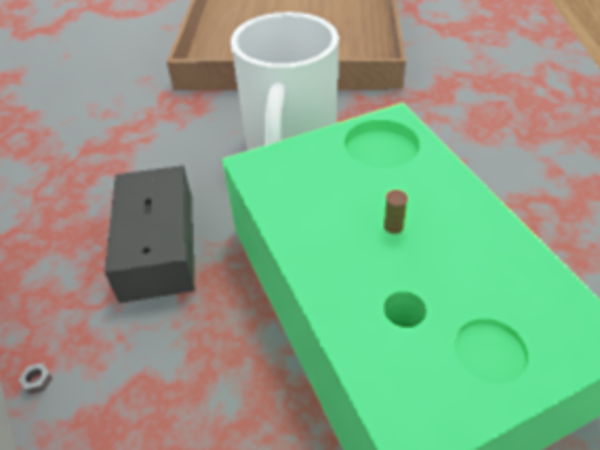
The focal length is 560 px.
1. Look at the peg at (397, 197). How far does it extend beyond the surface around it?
21mm
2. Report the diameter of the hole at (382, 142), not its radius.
45mm
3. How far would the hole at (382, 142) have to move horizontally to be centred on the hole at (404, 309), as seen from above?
117mm
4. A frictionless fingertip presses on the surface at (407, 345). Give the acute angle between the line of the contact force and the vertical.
0 deg
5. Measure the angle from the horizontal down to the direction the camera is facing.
48 deg
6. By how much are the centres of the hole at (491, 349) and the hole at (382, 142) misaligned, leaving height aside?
142mm
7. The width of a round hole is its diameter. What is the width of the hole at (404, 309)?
20mm
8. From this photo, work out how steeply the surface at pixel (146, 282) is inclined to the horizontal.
90 deg
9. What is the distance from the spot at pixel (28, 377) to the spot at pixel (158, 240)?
96mm
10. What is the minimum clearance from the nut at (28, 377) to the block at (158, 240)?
50mm
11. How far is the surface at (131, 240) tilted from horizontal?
1 deg
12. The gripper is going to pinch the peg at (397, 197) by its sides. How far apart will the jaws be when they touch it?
11mm
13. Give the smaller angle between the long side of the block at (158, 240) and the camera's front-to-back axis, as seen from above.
6 deg
